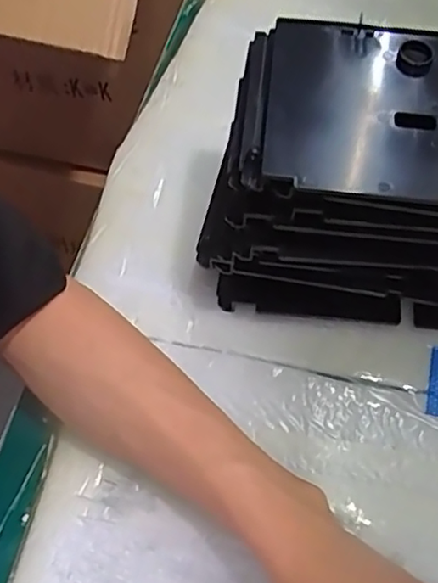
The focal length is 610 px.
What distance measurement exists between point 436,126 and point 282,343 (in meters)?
0.16

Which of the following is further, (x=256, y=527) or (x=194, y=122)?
(x=194, y=122)

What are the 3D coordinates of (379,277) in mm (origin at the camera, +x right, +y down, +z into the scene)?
(97, -8, 366)

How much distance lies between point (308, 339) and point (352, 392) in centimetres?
4.7

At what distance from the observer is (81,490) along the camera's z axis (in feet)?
1.19

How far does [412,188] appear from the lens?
31.4cm

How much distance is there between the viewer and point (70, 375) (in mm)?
352

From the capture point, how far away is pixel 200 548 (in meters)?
0.34

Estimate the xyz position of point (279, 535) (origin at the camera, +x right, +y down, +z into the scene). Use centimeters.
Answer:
(3.0, 12.3, 29.4)

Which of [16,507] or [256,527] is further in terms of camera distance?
[16,507]

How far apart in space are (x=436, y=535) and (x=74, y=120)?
0.67 meters

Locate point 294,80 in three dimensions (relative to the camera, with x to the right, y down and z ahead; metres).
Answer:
(0.043, -0.117, 0.354)

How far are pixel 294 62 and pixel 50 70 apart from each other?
1.649ft

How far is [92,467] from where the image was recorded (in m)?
0.37

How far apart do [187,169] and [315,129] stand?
0.17m

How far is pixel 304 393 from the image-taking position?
38.5 cm

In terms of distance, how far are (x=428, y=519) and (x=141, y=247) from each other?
0.877 ft

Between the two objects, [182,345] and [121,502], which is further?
[182,345]

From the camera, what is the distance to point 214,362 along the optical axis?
1.318ft

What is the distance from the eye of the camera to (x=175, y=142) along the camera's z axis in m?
0.50

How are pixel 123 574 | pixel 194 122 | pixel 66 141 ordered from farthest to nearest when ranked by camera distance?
1. pixel 66 141
2. pixel 194 122
3. pixel 123 574

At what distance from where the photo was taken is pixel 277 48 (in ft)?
1.21

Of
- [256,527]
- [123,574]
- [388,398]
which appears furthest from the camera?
[388,398]
